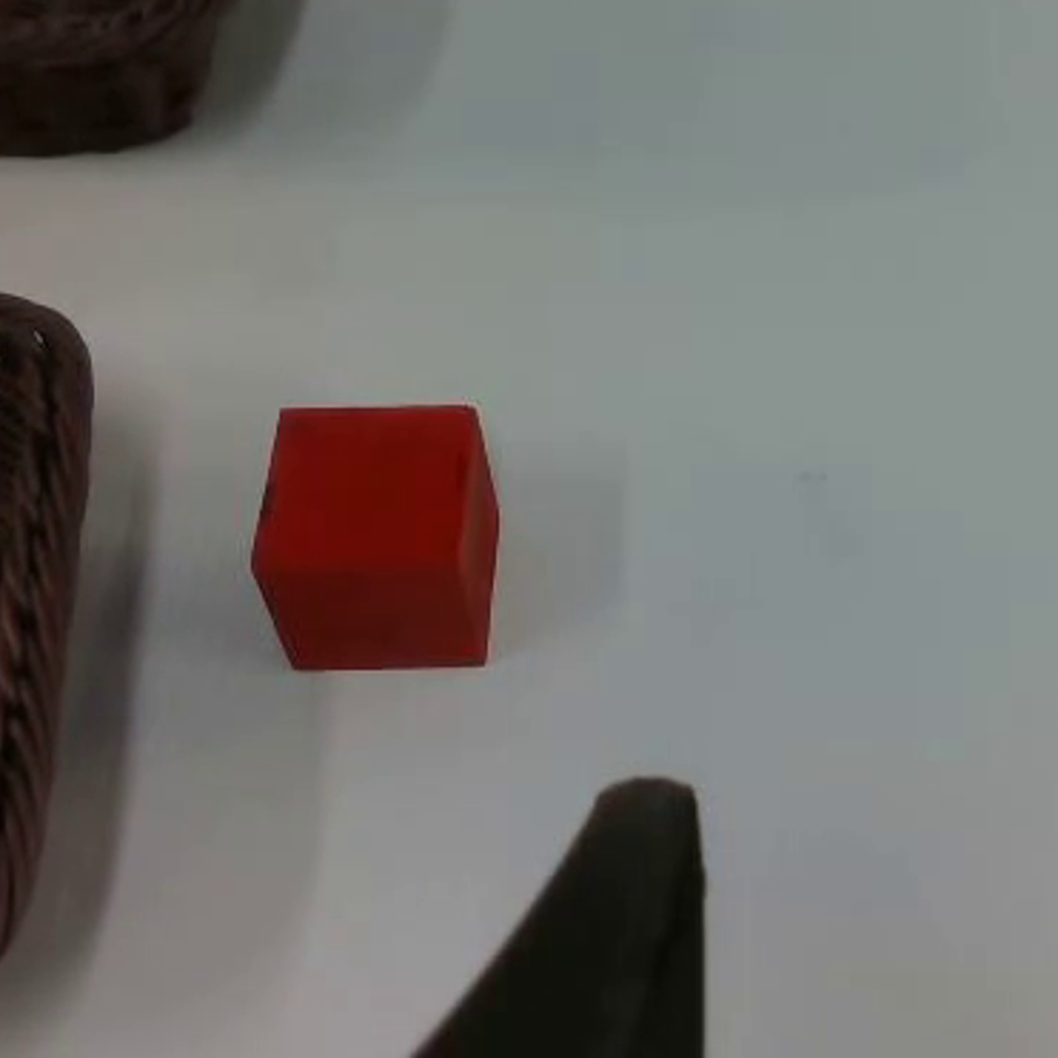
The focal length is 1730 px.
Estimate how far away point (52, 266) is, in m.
0.540
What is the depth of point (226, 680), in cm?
44.3
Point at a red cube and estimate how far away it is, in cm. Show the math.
Position in the image: (380, 540)
Edge pixels: (375, 409), (375, 668)
Span in pixels = 668 - 409 = 259 px
Real span ≈ 6.6 cm
Depth = focal length · real span / span in pixels = 1730 · 6.6 / 259 = 44.1 cm
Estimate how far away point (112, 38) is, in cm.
51.1
